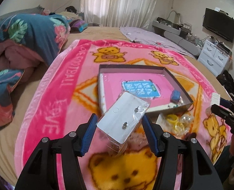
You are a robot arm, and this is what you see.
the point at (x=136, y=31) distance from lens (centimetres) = 121.5
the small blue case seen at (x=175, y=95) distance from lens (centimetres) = 29.5
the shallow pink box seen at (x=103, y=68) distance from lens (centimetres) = 37.2
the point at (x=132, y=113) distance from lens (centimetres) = 12.0
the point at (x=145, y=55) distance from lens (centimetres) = 56.7
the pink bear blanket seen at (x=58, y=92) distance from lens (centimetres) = 29.1
